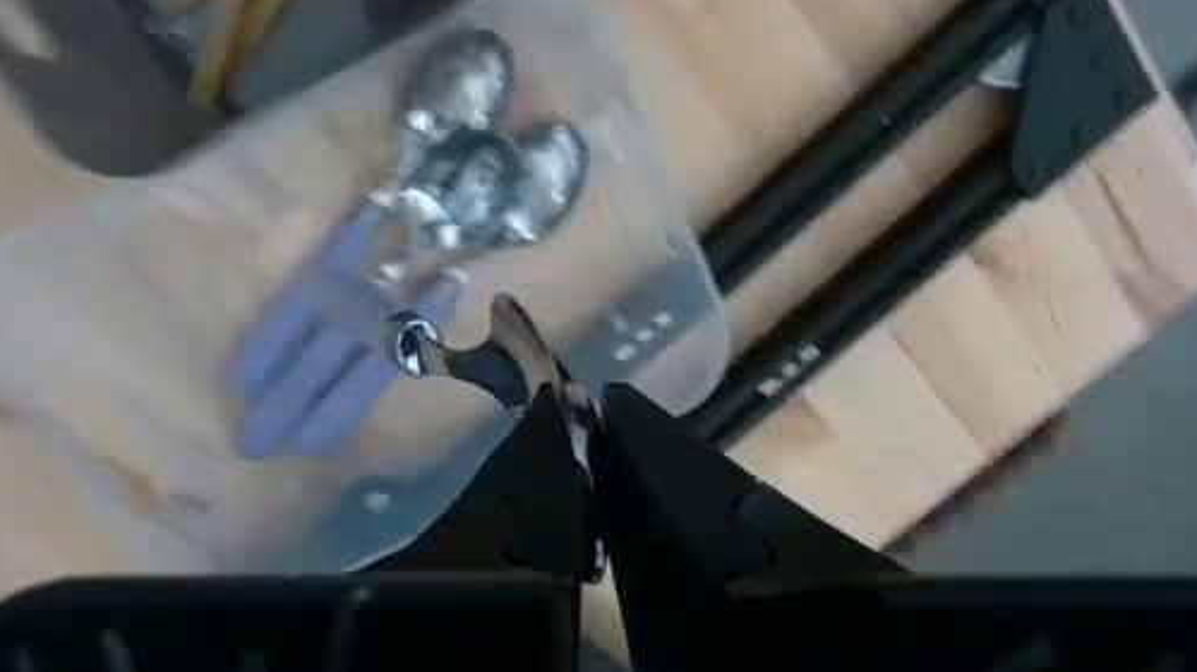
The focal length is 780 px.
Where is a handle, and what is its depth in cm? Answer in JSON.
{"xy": [289, 320], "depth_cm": 30.1}
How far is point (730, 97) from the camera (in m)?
0.298
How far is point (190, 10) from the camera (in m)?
0.263
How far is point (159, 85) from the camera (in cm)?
27.0
